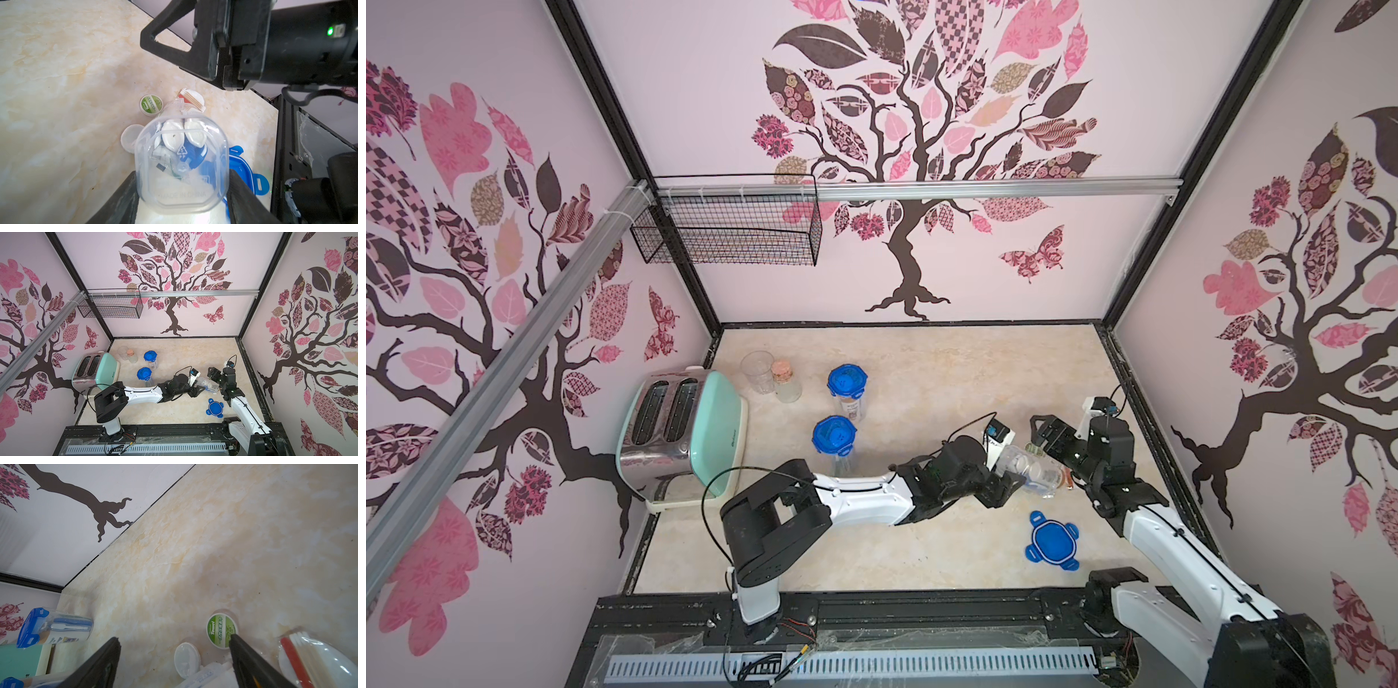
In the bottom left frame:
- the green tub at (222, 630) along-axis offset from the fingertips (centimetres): 7
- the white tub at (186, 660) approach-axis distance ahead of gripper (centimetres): 6
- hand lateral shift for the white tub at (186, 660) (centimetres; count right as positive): +2
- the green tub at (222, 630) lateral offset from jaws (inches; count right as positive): +3
